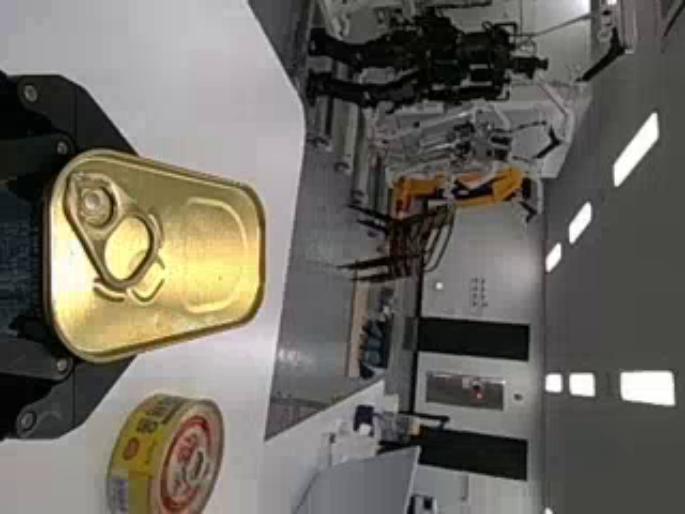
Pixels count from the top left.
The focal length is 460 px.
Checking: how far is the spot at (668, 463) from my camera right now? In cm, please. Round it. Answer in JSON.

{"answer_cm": 377}

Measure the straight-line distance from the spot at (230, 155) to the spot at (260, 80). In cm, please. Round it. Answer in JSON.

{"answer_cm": 9}

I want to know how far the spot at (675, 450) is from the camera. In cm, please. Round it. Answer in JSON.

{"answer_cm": 369}

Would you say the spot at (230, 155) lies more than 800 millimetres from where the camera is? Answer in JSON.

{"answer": false}

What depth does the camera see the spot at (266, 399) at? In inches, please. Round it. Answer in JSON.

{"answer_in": 18}

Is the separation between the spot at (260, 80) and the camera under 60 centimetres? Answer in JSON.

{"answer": true}

